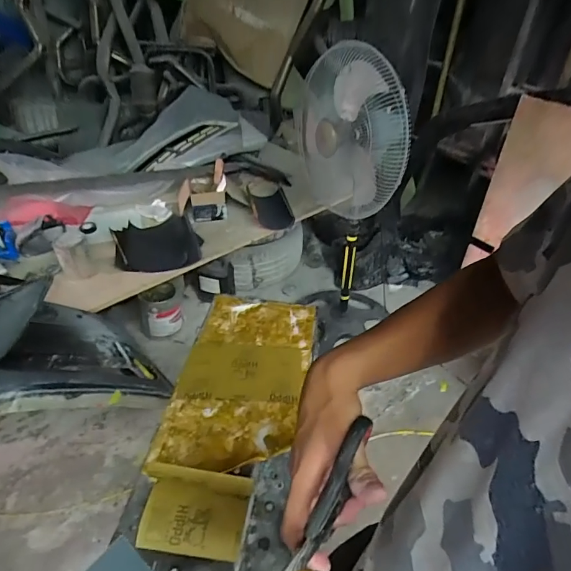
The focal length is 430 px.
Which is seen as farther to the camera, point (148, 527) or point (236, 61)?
point (236, 61)

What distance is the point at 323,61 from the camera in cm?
131.6

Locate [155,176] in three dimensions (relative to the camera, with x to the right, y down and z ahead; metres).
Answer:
(-0.515, -0.428, 1.724)

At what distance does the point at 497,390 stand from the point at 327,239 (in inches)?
88.98

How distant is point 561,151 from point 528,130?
161 millimetres

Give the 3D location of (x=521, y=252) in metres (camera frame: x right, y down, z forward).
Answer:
(0.192, -0.026, 0.347)

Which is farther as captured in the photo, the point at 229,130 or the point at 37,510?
the point at 229,130

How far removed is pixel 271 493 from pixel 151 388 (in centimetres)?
55.7

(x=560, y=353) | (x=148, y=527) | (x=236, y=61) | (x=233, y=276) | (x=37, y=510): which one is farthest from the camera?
(x=236, y=61)

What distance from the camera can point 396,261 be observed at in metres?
2.127

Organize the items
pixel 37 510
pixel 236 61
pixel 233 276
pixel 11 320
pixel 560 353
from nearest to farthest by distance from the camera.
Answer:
pixel 560 353 < pixel 11 320 < pixel 37 510 < pixel 233 276 < pixel 236 61

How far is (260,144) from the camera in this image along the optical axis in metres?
2.019

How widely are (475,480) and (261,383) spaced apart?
56.2cm

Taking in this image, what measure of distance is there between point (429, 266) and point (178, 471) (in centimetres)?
174.4

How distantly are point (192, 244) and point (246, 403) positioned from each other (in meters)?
0.883

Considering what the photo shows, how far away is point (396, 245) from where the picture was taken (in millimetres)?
2090

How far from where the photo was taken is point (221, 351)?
0.844m

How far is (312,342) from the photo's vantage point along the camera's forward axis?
893 millimetres

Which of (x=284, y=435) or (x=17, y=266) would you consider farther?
(x=17, y=266)

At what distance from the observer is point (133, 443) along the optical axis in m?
1.417

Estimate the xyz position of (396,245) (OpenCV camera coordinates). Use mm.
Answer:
(544, -192, 2097)

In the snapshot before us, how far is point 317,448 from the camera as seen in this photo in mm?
327

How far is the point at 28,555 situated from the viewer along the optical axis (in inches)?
45.51
